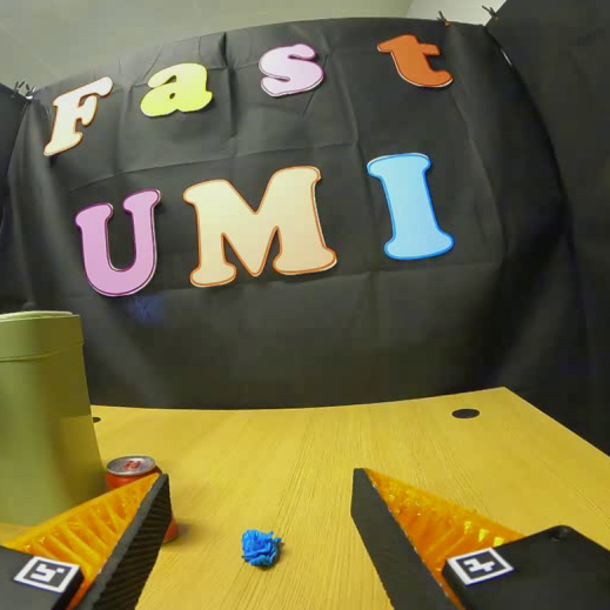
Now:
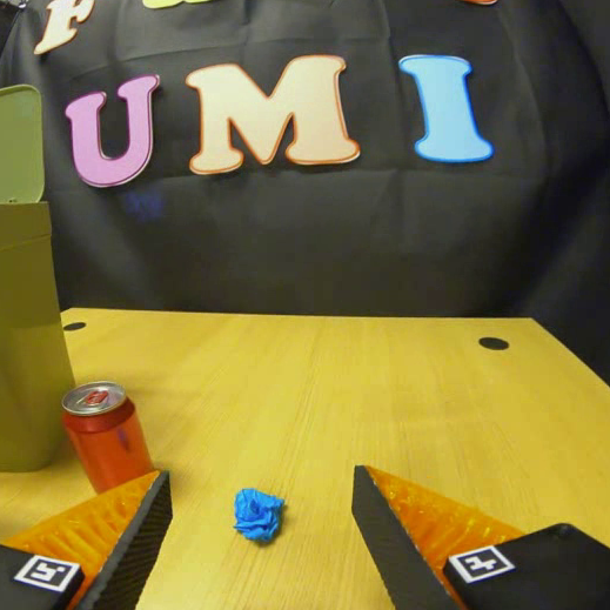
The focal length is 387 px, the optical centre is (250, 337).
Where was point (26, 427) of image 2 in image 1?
[66, 494]
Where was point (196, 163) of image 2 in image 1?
[196, 277]
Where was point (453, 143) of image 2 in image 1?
[417, 241]
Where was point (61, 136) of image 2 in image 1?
[73, 244]
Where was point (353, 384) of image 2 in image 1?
[339, 460]
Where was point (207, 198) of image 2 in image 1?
[206, 306]
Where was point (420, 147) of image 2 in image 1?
[389, 248]
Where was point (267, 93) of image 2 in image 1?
[254, 208]
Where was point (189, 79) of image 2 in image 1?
[186, 195]
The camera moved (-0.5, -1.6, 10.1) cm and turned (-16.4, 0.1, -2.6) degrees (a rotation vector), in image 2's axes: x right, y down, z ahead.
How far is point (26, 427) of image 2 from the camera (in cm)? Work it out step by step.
Match in image 1: (66, 494)
Lens distortion: too large to triangulate
Estimated depth ≈ 31.9 cm
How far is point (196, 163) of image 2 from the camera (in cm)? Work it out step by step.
Match in image 1: (196, 277)
Lens distortion: too large to triangulate
Estimated depth ≈ 77.0 cm
